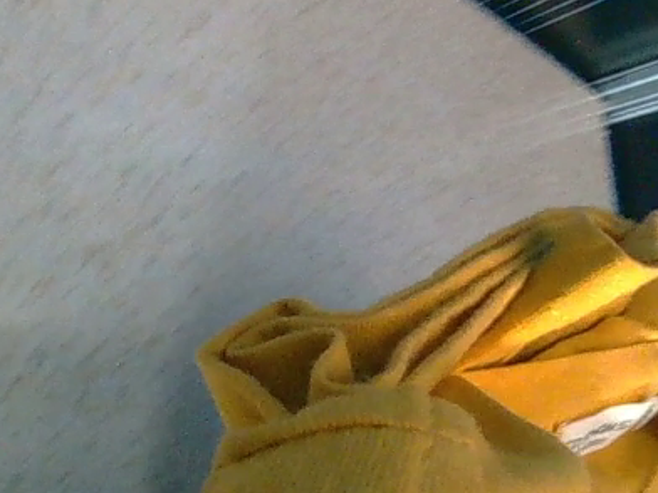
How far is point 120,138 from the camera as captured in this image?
251 mm

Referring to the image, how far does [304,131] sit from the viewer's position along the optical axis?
13.03 inches

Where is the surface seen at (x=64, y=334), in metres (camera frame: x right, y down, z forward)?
(-0.090, 0.030, 0.221)

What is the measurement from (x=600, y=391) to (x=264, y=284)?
0.604 feet

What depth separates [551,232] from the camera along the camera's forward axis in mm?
119

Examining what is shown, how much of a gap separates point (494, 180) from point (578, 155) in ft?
0.595

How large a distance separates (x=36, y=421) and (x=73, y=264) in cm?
5.4

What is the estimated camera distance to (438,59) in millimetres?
444

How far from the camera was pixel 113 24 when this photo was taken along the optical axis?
0.258 meters

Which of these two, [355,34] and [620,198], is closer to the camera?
[355,34]

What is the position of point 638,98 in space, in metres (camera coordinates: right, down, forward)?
(0.321, -0.154, 0.679)

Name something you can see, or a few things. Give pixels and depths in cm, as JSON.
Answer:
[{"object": "t-shirt", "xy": [413, 438], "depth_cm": 6.9}]

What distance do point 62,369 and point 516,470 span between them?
0.182 metres

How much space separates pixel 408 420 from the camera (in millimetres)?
71

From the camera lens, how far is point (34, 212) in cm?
22.1

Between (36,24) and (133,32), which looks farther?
(133,32)

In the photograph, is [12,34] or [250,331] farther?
[12,34]

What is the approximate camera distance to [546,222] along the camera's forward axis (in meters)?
0.121
